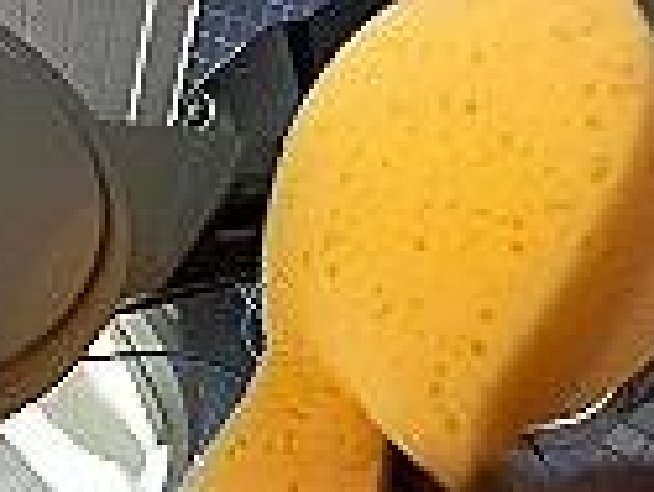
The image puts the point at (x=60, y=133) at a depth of 148 mm.
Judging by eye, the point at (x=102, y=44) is 1109 mm from the camera.
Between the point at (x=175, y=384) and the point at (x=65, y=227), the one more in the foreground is the point at (x=65, y=227).
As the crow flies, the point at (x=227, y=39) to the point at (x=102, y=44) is 326 mm.
